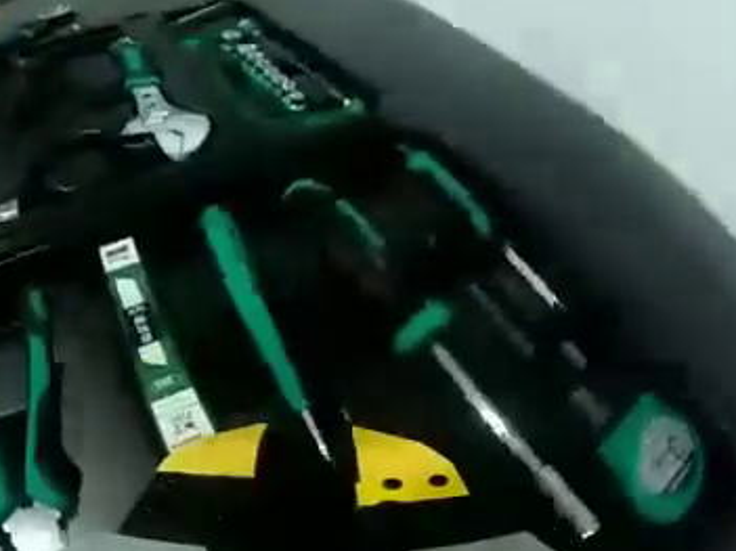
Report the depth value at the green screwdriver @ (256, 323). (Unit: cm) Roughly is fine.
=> About 17 centimetres
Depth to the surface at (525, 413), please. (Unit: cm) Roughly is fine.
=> About 16 centimetres
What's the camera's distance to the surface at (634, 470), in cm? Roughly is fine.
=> About 14 centimetres
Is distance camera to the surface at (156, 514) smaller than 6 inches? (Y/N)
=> Y
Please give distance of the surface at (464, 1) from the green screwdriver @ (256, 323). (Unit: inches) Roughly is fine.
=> About 21 inches
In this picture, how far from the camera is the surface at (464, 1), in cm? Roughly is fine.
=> About 49 centimetres
